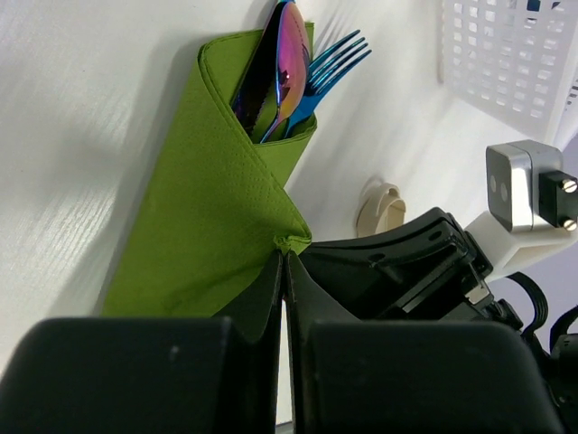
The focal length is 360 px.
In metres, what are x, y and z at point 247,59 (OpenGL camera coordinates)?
(-0.020, 0.075, -0.167)

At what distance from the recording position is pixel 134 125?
15.0 cm

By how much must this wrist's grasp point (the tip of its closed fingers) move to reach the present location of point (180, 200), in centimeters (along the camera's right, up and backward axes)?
(-4.5, 2.7, -0.8)

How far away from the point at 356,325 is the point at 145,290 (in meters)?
0.15

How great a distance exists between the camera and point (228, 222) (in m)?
0.15

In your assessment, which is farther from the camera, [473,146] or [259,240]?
[473,146]

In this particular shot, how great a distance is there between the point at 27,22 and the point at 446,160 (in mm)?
380

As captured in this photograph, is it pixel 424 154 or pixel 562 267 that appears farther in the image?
pixel 562 267

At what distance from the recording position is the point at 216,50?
157 millimetres

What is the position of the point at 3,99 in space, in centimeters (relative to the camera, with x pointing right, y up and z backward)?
(-9.6, 4.0, -11.8)

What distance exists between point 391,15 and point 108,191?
21.0 centimetres

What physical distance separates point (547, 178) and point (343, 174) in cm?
13.5

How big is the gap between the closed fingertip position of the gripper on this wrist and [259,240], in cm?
1.3

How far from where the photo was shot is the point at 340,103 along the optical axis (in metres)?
0.23

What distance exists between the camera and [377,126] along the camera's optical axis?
27.4 centimetres

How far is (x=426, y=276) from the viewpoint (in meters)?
0.18

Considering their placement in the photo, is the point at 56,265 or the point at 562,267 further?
the point at 562,267

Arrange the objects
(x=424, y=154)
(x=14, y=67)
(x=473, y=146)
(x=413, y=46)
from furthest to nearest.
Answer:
1. (x=473, y=146)
2. (x=424, y=154)
3. (x=413, y=46)
4. (x=14, y=67)

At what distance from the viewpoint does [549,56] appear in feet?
0.68

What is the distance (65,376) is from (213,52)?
15.3 cm

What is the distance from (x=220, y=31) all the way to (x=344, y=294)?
151 millimetres

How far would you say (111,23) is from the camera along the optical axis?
13.0cm

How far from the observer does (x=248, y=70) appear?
0.17 m

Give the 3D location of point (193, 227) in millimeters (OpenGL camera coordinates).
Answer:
(-43, -4, -159)

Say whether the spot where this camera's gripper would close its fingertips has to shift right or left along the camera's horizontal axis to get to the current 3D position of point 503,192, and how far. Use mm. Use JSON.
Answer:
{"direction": "right", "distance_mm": 111}

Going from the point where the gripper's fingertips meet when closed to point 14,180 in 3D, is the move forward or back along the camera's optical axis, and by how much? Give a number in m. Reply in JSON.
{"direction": "back", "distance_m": 0.021}

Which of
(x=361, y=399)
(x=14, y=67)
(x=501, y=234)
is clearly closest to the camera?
(x=361, y=399)
